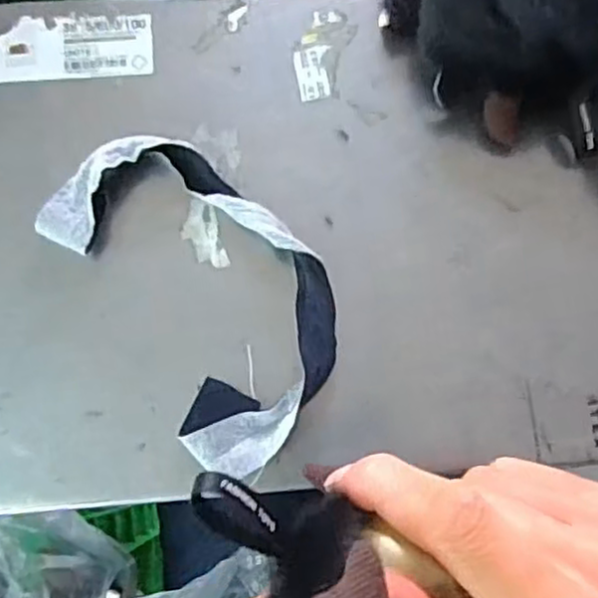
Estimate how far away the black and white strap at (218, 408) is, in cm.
31.8
